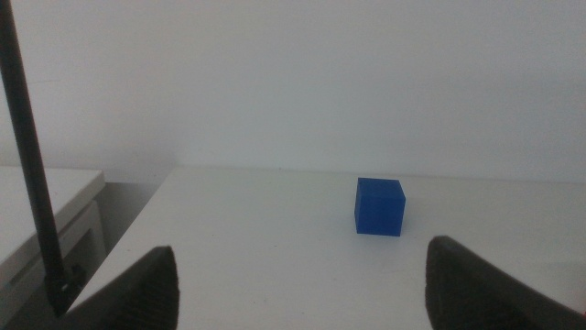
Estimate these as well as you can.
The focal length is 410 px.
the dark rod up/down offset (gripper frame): 26 mm up.
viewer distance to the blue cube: 484 mm.
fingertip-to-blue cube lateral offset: 98 mm to the right.
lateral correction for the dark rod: Left.
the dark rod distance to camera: 378 mm.
